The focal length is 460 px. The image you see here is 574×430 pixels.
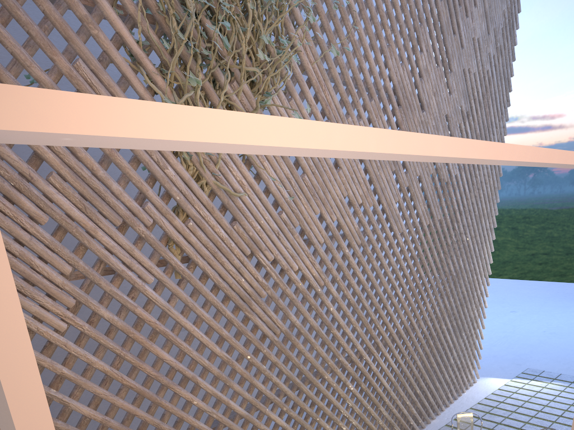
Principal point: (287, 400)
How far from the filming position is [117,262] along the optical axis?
1.54m

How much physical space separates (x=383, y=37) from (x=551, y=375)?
394cm

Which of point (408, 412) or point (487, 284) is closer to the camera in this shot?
point (408, 412)

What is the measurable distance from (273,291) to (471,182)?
8.39 ft

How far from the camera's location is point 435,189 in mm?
3418

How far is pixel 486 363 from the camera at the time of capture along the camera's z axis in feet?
18.4

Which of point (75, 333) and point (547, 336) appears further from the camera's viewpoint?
point (547, 336)

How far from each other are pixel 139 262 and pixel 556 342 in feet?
20.3

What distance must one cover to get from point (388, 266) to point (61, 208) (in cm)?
210

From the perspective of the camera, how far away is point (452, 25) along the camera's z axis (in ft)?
9.92

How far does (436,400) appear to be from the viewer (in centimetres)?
423

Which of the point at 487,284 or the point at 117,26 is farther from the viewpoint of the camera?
the point at 487,284

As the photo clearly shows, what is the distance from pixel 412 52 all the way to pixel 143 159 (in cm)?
220

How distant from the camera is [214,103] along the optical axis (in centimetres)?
171

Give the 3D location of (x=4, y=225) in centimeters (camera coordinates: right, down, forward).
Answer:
(-77, -48, 126)

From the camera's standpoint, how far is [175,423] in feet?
6.44

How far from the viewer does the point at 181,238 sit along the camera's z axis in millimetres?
1710

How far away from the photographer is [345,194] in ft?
8.05

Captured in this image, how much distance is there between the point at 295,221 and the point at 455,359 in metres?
2.73

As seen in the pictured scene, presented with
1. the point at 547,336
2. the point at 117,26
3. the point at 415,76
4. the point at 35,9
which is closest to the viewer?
the point at 117,26

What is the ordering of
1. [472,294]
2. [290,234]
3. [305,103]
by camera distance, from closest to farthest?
[290,234] → [305,103] → [472,294]

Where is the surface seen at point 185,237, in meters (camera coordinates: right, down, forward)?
(-0.38, -0.61, 1.74)

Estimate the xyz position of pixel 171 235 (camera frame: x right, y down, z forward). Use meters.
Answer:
(-0.42, -0.60, 1.68)
